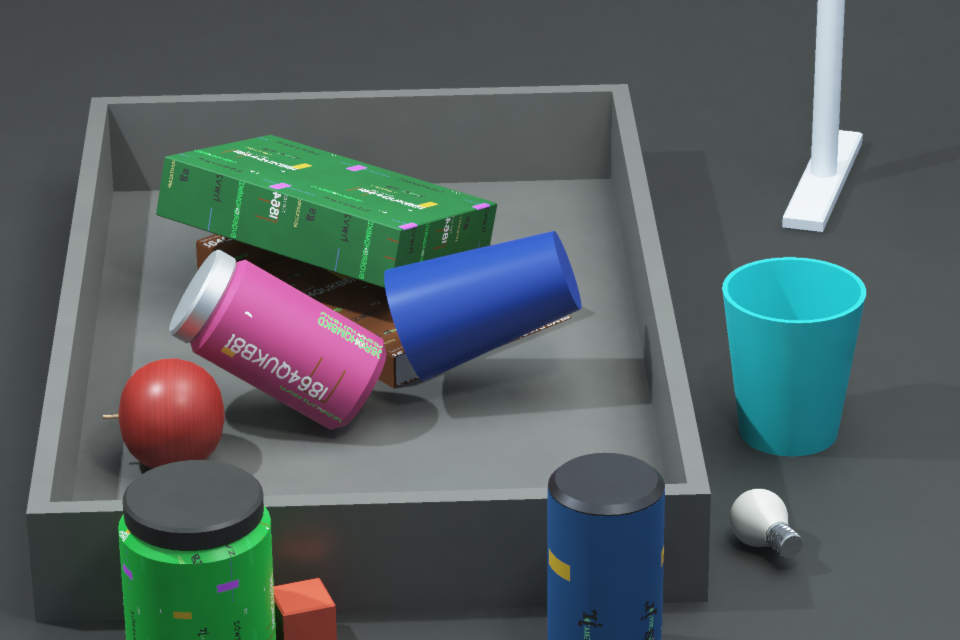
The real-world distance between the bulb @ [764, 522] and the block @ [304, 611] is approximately 0.3 meters.
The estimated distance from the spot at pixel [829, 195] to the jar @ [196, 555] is 0.8 meters.
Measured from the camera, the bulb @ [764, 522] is 2.0 meters away.
